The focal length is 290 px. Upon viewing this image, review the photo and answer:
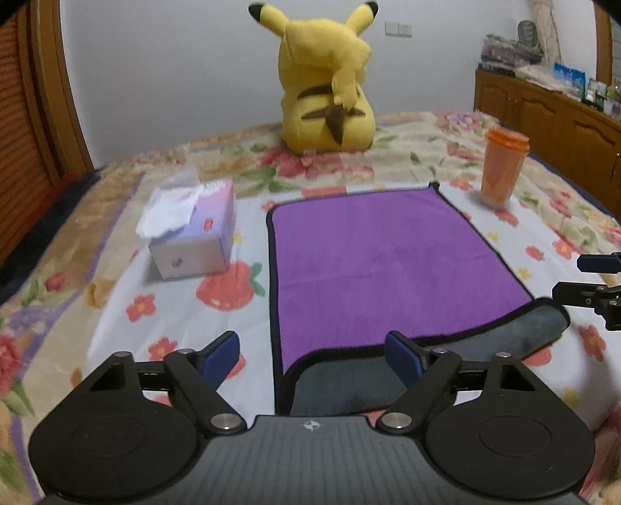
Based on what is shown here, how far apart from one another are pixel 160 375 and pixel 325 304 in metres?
0.208

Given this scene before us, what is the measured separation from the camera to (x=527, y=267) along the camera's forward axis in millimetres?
312

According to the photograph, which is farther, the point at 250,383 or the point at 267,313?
the point at 267,313

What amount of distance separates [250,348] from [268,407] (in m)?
0.062

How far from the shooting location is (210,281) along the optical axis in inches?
12.77

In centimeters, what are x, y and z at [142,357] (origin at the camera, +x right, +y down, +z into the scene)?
(-17.0, 8.8, 24.2)

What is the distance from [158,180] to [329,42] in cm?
51.0

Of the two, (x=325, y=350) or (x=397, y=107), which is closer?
(x=325, y=350)

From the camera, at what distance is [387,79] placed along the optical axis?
141.3 cm

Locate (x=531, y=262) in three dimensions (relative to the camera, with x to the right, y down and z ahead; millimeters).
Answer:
(306, -10, 320)

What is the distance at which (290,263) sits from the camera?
335mm

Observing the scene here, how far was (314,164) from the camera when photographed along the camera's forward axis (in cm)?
60.9

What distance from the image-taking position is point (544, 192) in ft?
1.707

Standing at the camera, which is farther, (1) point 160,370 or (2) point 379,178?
(2) point 379,178

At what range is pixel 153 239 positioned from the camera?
0.296m

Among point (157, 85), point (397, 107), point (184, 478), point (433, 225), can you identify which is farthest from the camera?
point (397, 107)

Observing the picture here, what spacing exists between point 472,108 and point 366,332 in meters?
2.058

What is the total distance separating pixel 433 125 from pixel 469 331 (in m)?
0.841

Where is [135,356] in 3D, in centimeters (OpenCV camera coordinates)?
(-17.9, 8.8, 24.2)

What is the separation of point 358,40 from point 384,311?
597 mm

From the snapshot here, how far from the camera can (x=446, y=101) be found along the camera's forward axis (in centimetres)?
153.1

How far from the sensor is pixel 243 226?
1.345 feet

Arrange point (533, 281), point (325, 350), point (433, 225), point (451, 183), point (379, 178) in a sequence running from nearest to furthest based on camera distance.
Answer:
point (325, 350) → point (533, 281) → point (433, 225) → point (451, 183) → point (379, 178)
